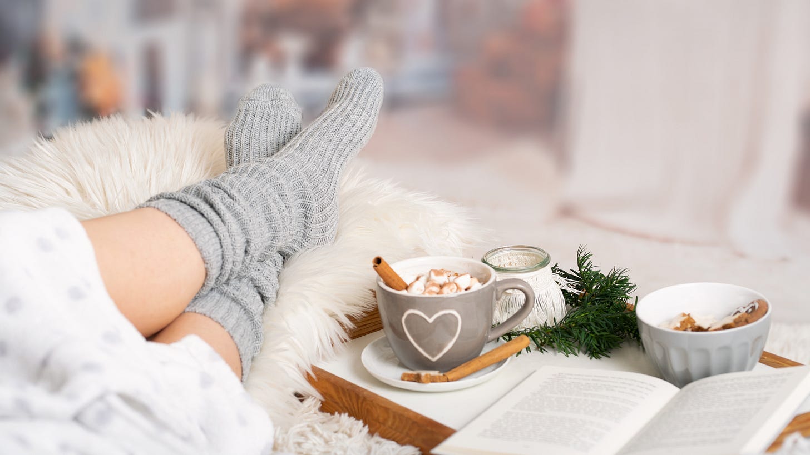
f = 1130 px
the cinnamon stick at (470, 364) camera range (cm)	112
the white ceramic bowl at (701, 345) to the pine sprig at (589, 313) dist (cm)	16
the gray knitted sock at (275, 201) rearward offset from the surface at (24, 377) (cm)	29
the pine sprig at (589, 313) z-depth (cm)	120
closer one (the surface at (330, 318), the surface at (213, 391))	surface at (213, 391)
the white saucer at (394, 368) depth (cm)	115
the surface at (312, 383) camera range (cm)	118
